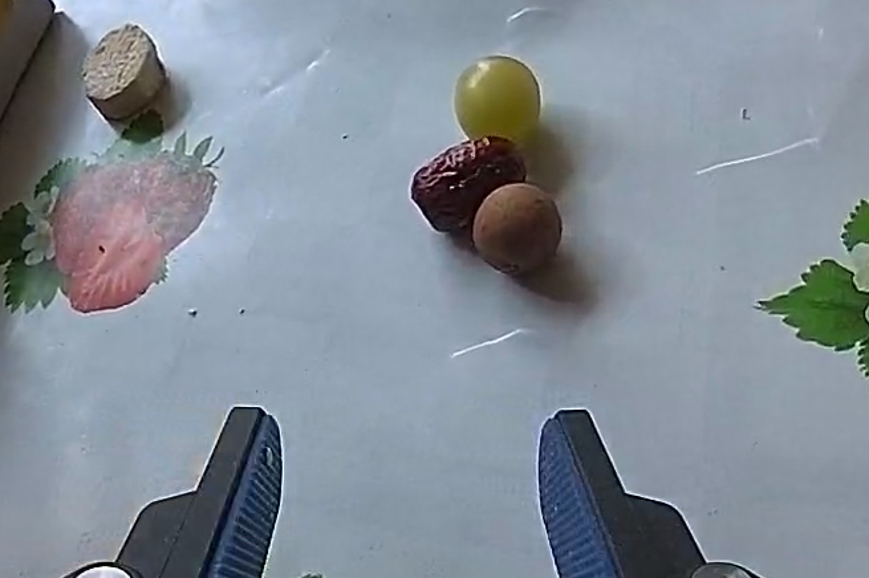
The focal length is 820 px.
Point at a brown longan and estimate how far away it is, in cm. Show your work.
Position in the image: (518, 227)
Edge pixels: (498, 269), (539, 189)
Size in pixels = √((539 - 498)² + (269 - 189)²) = 90 px
Physical size ≈ 2.1 cm
Depth = focal length × physical size / size in pixels = 820 × 2.1 / 90 = 19.1 cm
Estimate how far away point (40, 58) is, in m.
0.302
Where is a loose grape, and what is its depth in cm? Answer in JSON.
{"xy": [498, 94], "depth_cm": 21.5}
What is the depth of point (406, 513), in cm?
17.9
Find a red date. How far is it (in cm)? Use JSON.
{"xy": [467, 178], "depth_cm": 20.4}
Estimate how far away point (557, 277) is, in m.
0.201
